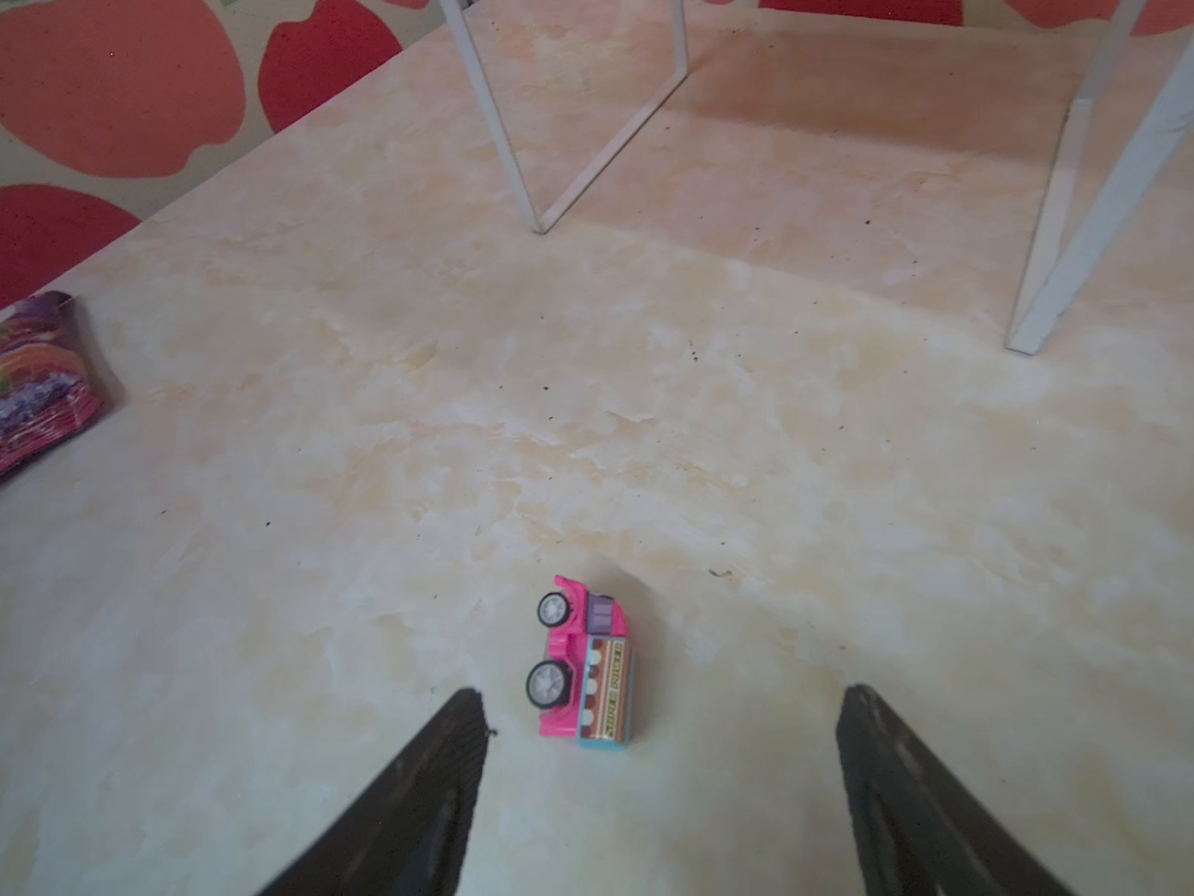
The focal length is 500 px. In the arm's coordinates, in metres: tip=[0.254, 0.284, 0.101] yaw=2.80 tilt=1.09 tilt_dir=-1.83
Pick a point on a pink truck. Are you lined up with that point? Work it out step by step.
Pink truck: at (577, 682)
Where the gripper would land if lowered straight down: (703, 760)
Gap right in the image ~ -0.037 m
Gap up in the image ~ 0.019 m
Image right, in the arm's axes = (cos(yaw), sin(yaw)) = (cos(2.80), sin(2.80)) = (-0.942, 0.335)
Image up, in the arm's axes = (-sin(yaw), cos(yaw)) = (-0.335, -0.942)
Move = gap right * image right + gap up * image up = -0.037 * (-0.942, 0.335) + 0.019 * (-0.335, -0.942) = (0.028, -0.030) m
New position = tip + move = (0.254, 0.284) + (0.028, -0.030) = (0.282, 0.254) m
Length of the move = sqrt(0.028**2 + (-0.030)**2) = 0.041 m
Lined up (within 0.02 m)? 0.041 >= 0.02, so no
